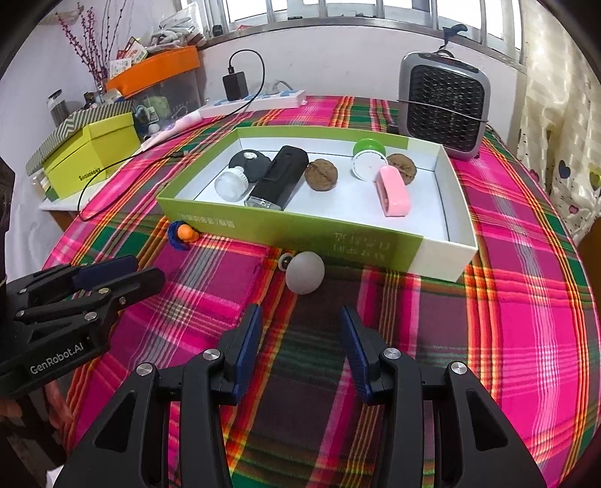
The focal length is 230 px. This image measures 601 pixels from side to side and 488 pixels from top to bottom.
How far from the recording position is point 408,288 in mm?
133

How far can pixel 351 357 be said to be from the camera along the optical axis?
90 millimetres

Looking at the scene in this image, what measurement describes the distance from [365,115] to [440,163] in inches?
8.57

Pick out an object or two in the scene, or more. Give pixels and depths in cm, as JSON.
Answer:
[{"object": "green box", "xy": [286, 229], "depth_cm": 14.4}]

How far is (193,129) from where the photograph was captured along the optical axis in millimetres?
392

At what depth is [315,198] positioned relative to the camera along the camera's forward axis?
0.195 m

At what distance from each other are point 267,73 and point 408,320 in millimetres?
658

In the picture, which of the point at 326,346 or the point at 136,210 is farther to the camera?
the point at 136,210

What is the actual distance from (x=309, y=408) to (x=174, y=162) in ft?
1.153

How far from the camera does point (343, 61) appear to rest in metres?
0.422

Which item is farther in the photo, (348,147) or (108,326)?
(348,147)

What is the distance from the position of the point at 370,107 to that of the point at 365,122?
10.4cm

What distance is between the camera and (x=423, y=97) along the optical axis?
7.67 inches

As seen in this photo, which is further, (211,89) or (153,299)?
(211,89)

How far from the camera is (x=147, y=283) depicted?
12.5 cm

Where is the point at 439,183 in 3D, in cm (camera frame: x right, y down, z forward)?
(13.9, -6.8, 19.1)

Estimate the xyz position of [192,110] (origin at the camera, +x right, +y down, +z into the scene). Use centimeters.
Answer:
(-31.3, -41.7, 53.4)

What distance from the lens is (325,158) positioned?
0.239m
